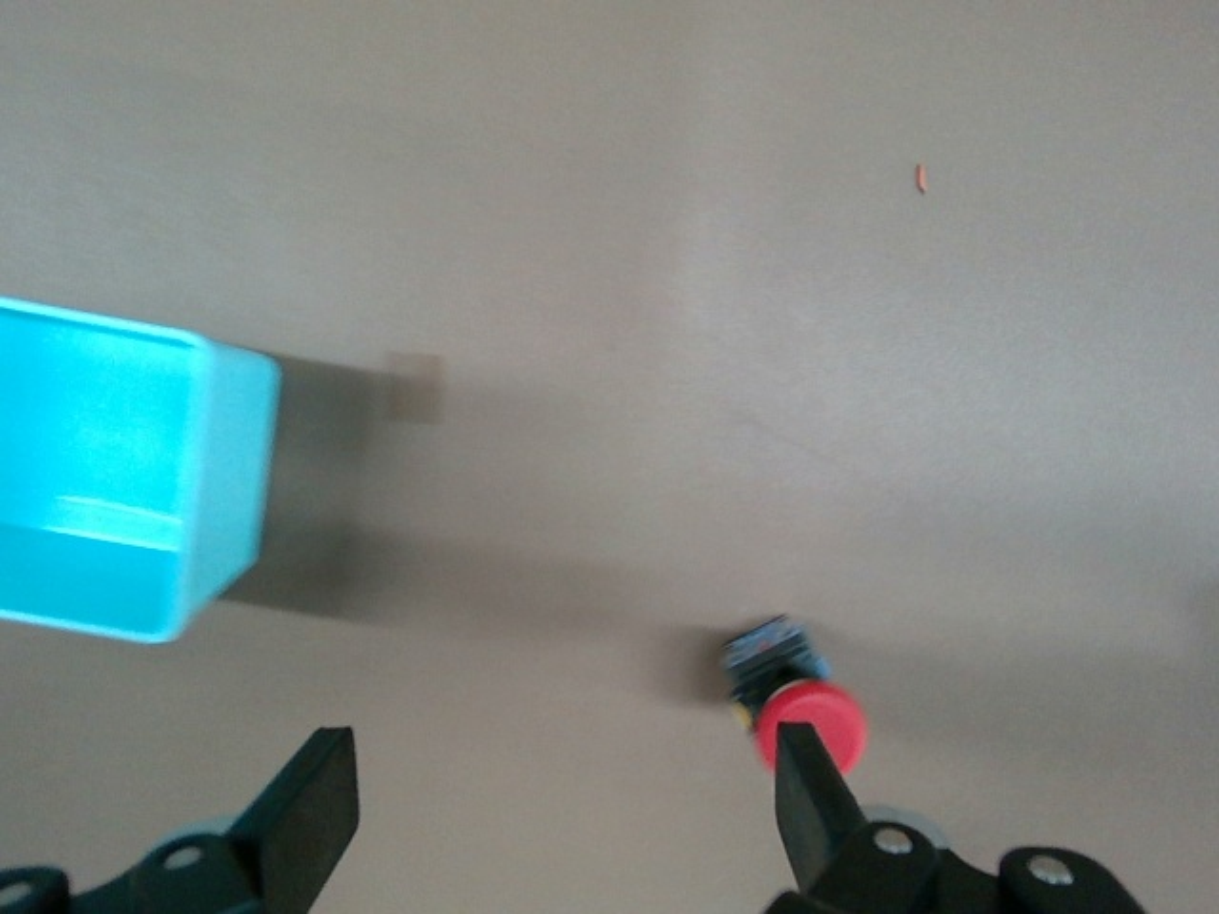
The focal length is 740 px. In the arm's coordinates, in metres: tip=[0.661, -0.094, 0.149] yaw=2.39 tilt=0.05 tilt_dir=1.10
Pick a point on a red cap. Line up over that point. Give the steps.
Red cap: pixel (814, 703)
Spot straight below the gripper: (587, 558)
Error right in the image ≈ 0.081 m
Error up in the image ≈ -0.035 m
Image right, in the arm's axes = (cos(yaw), sin(yaw)) = (cos(2.39), sin(2.39)) = (-0.731, 0.683)
Image up, in the arm's axes = (-sin(yaw), cos(yaw)) = (-0.683, -0.731)
Move = error right × image right + error up × image up = 0.081 × (-0.731, 0.683) + (-0.035) × (-0.683, -0.731) = (-0.035, 0.081) m
New position = tip + move = (0.661, -0.094) + (-0.035, 0.081) = (0.626, -0.013) m
Distance to move = √((-0.035)² + 0.081²) = 0.088 m
Lined up to begin with (within 0.02 m)? 0.088 ≥ 0.02, so no
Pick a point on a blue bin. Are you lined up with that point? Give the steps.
Blue bin: pixel (138, 427)
Spot straight below the gripper: (587, 558)
Error right in the image ≈ -0.191 m
Error up in the image ≈ 0.062 m
Image right, in the arm's axes = (cos(yaw), sin(yaw)) = (cos(2.39), sin(2.39)) = (-0.731, 0.683)
Image up, in the arm's axes = (-sin(yaw), cos(yaw)) = (-0.683, -0.731)
Move = error right × image right + error up × image up = -0.191 × (-0.731, 0.683) + 0.062 × (-0.683, -0.731) = (0.097, -0.176) m
New position = tip + move = (0.661, -0.094) + (0.097, -0.176) = (0.758, -0.270) m
Distance to move = √(0.097² + (-0.176)²) = 0.201 m
Lined up (within 0.02 m)? 0.201 ≥ 0.02, so no
